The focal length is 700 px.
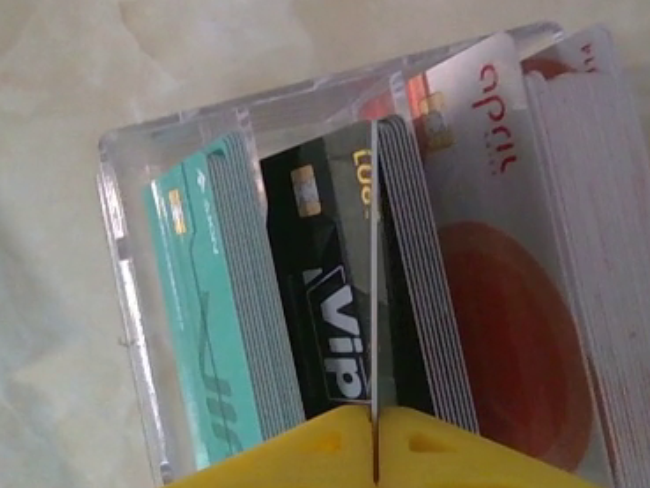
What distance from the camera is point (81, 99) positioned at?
200mm

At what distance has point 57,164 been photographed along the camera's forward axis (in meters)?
0.201

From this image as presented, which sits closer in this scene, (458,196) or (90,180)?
(458,196)

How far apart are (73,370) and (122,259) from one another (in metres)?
0.034

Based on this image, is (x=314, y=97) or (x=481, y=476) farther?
(x=314, y=97)

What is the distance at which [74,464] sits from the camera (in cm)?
20.2

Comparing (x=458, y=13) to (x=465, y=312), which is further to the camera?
(x=458, y=13)

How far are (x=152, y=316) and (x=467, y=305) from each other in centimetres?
9.6

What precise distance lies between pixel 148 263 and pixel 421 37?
0.328 feet

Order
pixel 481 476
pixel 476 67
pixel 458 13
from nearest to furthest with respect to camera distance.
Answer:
pixel 481 476 < pixel 476 67 < pixel 458 13

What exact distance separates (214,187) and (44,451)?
0.106 metres

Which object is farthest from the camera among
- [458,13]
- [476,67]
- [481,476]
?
[458,13]

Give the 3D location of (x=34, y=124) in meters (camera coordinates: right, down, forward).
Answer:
(-0.083, -0.035, 0.201)

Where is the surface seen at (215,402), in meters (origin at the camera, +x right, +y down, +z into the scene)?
(-0.025, 0.037, 0.167)

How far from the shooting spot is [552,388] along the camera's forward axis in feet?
0.407

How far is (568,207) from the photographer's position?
11.4cm

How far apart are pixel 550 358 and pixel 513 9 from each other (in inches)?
4.48

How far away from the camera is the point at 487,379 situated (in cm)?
13.9

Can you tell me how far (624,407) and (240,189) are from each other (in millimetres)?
83

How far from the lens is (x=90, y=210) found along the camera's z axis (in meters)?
0.201

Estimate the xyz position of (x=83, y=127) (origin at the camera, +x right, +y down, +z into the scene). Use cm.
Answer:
(-6.9, -3.4, 20.0)

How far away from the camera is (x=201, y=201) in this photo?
5.90 inches

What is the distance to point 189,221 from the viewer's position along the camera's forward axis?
0.524 feet
